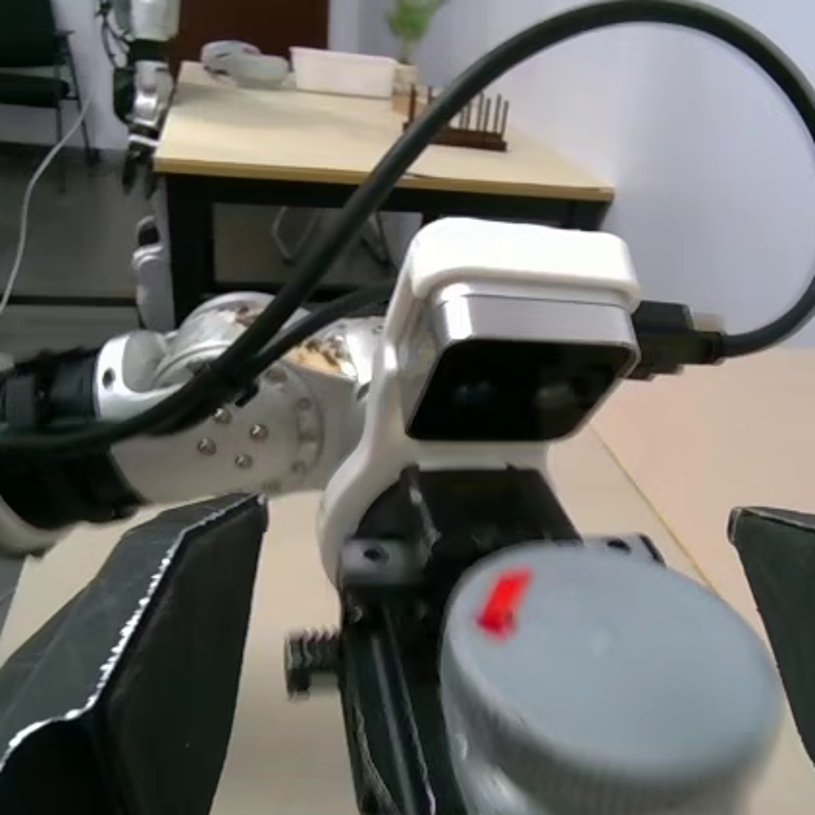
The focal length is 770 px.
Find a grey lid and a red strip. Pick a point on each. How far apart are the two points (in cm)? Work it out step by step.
Grey lid: at (629, 690), depth ≈ 9.7 cm
Red strip: at (496, 619), depth ≈ 10.6 cm
Gap in the image plane ≈ 1.8 cm
Depth gap = 10.6 − 9.7 = 0.9 cm
Straight-line distance = √(gap in the image plane² + depth gap²) = √(1.8² + 0.9²) = 2.0 cm
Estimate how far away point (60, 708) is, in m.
0.058
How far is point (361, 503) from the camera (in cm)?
18.4
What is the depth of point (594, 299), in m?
0.146
